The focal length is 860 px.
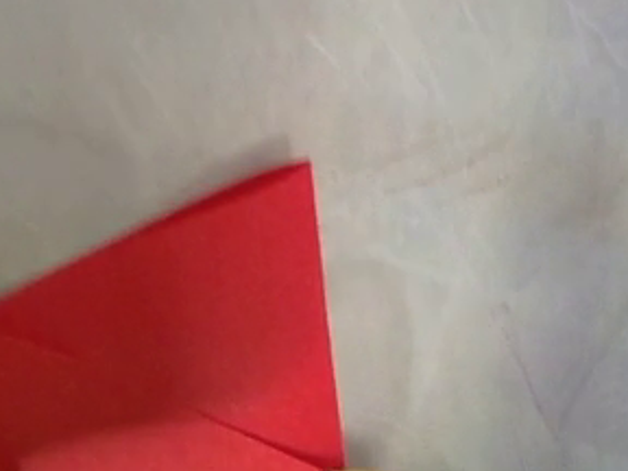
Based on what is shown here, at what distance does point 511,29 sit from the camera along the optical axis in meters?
0.133

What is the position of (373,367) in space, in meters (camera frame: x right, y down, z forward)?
(0.008, 0.019, 0.130)

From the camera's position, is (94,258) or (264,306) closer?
(94,258)

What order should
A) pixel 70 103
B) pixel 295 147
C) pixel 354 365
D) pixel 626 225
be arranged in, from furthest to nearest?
pixel 626 225
pixel 354 365
pixel 295 147
pixel 70 103

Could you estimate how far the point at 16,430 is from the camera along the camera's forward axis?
0.087 meters

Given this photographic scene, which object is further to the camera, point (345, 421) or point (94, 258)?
point (345, 421)

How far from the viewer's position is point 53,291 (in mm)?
85

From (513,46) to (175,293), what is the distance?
6.9cm

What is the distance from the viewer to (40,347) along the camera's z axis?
86mm

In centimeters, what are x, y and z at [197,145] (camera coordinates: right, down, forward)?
(-1.3, -1.0, 9.5)

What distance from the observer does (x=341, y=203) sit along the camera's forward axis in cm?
11.5

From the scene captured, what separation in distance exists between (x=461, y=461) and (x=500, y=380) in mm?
16

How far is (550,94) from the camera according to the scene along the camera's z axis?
0.146m

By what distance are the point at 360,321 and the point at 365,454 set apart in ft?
0.075

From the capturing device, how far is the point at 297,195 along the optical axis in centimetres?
10.8

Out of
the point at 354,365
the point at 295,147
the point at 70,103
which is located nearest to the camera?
the point at 70,103

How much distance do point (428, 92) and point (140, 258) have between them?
0.167ft

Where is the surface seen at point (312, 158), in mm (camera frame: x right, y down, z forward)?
(0, -10, 109)

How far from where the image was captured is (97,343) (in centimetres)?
9.1

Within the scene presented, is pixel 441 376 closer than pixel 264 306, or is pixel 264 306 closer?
pixel 264 306

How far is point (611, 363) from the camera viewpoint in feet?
0.623

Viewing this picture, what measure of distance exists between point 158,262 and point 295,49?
30 millimetres
